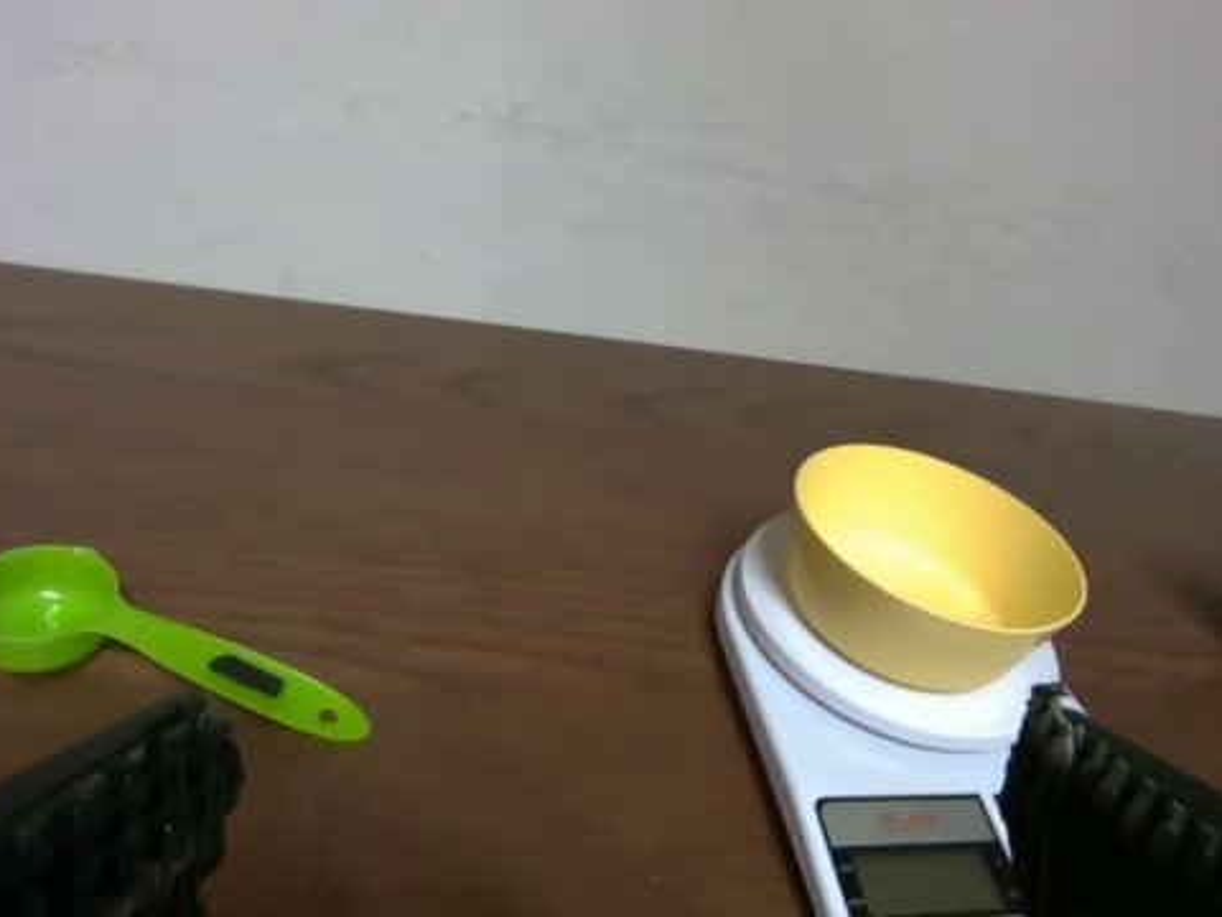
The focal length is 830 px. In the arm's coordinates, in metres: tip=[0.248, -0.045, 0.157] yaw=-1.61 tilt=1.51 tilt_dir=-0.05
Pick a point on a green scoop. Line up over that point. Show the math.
Green scoop: at (143, 640)
Spot straight below the gripper: below the image
Error right in the image ≈ -0.141 m
Error up in the image ≈ 0.151 m
Image right, in the arm's axes = (cos(yaw), sin(yaw)) = (cos(-1.61), sin(-1.61)) = (-0.039, -0.999)
Image up, in the arm's axes = (-sin(yaw), cos(yaw)) = (0.999, -0.039)
Move = error right · image right + error up · image up = -0.141 · (-0.039, -0.999) + 0.151 · (0.999, -0.039) = (0.156, 0.135) m
New position = tip + move = (0.248, -0.045) + (0.156, 0.135) = (0.404, 0.090) m
Distance to move = √(0.156² + 0.135²) = 0.206 m
Lined up to begin with (within 0.02 m)? 0.206 ≥ 0.02, so no
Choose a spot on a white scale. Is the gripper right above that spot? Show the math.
White scale: at (879, 762)
Spot straight below the gripper: below the image
Error right in the image ≈ 0.124 m
Error up in the image ≈ 0.139 m
Image right, in the arm's axes = (cos(yaw), sin(yaw)) = (cos(-1.61), sin(-1.61)) = (-0.039, -0.999)
Image up, in the arm's axes = (-sin(yaw), cos(yaw)) = (0.999, -0.039)
Move = error right · image right + error up · image up = 0.124 · (-0.039, -0.999) + 0.139 · (0.999, -0.039) = (0.134, -0.129) m
New position = tip + move = (0.248, -0.045) + (0.134, -0.129) = (0.382, -0.174) m
Distance to move = √(0.134² + (-0.129)²) = 0.186 m
Lined up (within 0.02 m)? 0.186 ≥ 0.02, so no
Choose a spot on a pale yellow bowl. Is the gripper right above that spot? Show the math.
Pale yellow bowl: at (938, 566)
Spot straight below the gripper: below the image
Error right in the image ≈ 0.170 m
Error up in the image ≈ 0.238 m
Image right, in the arm's axes = (cos(yaw), sin(yaw)) = (cos(-1.61), sin(-1.61)) = (-0.039, -0.999)
Image up, in the arm's axes = (-sin(yaw), cos(yaw)) = (0.999, -0.039)
Move = error right · image right + error up · image up = 0.170 · (-0.039, -0.999) + 0.238 · (0.999, -0.039) = (0.231, -0.179) m
New position = tip + move = (0.248, -0.045) + (0.231, -0.179) = (0.479, -0.224) m
Distance to move = √(0.231² + (-0.179)²) = 0.292 m
Lined up (within 0.02 m)? 0.292 ≥ 0.02, so no
